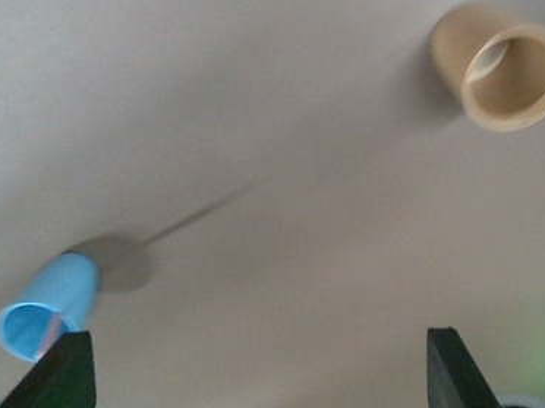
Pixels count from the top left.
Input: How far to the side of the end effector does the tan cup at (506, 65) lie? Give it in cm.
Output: right: 20.6 centimeters
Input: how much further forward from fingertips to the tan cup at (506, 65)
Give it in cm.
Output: about 37.0 centimeters
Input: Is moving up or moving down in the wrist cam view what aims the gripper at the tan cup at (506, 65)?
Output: up
